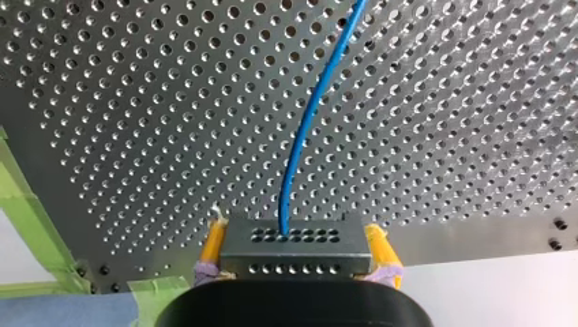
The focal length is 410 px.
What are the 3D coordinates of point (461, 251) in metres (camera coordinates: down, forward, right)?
(0.084, 0.452, 0.187)

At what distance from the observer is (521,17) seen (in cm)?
31.2

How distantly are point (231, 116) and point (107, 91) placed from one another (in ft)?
0.34

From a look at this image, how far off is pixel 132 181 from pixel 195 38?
0.16 meters

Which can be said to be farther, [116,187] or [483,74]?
[116,187]

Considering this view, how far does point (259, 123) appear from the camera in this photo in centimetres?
36.4

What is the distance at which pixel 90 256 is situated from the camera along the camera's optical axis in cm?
46.2

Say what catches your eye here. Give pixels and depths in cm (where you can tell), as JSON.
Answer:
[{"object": "cable", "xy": [304, 128]}, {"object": "grey connector", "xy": [293, 247], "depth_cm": 11.3}]

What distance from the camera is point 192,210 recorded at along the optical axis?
42.2cm

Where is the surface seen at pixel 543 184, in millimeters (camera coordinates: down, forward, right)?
(9, 402, 246)

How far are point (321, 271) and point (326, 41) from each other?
249 millimetres

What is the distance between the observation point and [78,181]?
15.85 inches

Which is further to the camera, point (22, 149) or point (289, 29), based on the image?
point (22, 149)

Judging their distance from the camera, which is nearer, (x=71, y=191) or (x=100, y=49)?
(x=100, y=49)

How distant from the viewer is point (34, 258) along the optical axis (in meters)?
0.47

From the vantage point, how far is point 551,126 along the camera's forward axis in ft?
1.19

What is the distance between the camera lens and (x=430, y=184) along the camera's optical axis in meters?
0.40

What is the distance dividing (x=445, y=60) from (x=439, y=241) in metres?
0.20
